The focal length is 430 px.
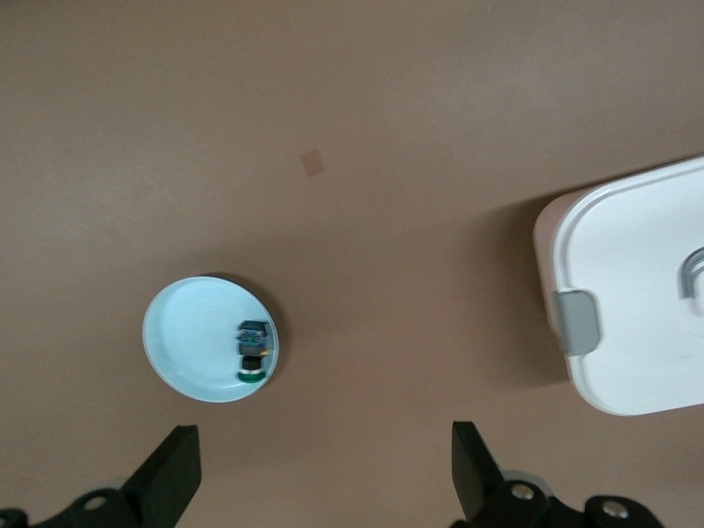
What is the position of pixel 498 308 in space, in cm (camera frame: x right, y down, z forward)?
(18.9, 5.2, 56.0)

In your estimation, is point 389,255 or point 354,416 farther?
point 354,416

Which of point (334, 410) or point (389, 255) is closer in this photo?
point (389, 255)

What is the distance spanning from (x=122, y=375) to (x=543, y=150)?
2.126 ft

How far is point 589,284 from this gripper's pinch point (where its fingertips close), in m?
0.32

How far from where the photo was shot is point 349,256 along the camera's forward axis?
21.78 inches

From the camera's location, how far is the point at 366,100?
0.50 m

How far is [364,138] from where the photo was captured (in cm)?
51.5

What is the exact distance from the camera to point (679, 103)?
48.5 cm

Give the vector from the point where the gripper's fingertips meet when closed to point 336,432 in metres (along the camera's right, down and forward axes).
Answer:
(-0.018, 0.177, 0.456)

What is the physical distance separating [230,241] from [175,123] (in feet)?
0.52

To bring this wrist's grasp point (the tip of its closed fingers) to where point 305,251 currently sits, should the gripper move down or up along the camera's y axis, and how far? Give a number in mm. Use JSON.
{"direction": "up", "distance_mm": 85}

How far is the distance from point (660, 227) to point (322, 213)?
0.35m

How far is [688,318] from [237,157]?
0.51m

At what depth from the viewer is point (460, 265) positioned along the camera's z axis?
1.799 feet

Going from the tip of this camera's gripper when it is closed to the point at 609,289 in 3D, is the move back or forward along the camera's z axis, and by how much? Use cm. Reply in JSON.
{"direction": "forward", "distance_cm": 22.6}

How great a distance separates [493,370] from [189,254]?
43.8 centimetres

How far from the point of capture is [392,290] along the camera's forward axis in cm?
56.2

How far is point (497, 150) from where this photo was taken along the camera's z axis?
50.9 cm

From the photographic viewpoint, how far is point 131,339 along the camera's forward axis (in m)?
0.60

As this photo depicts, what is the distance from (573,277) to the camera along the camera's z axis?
15.31 inches

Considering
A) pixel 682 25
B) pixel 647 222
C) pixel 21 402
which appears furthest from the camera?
pixel 21 402

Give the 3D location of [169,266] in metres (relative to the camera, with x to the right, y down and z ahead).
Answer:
(-0.249, -0.003, 0.571)

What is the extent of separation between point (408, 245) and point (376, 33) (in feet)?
0.82

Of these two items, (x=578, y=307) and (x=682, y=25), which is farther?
(x=682, y=25)

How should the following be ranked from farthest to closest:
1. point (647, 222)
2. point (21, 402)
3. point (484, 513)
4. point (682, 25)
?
point (21, 402)
point (682, 25)
point (647, 222)
point (484, 513)

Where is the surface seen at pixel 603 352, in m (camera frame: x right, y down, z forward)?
(0.238, 0.080, 0.405)
